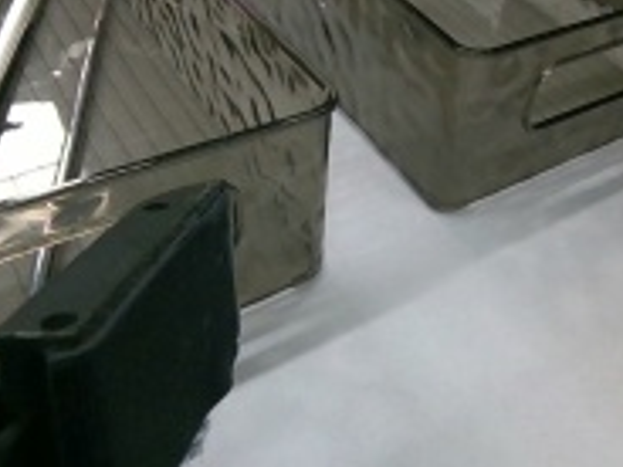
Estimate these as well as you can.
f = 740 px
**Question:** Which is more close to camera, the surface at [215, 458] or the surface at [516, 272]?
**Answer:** The surface at [215, 458]

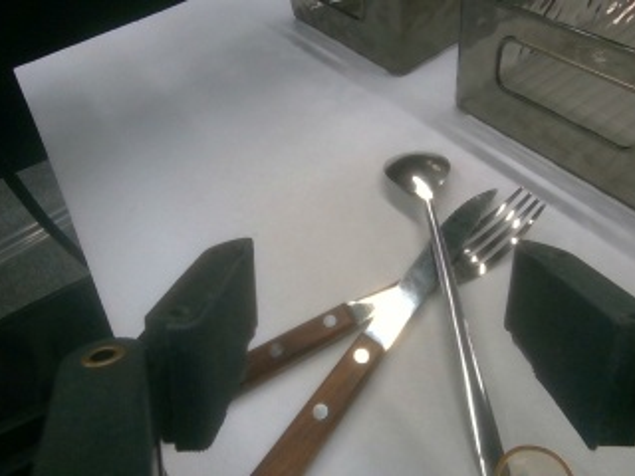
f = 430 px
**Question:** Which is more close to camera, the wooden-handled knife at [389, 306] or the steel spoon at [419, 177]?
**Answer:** The wooden-handled knife

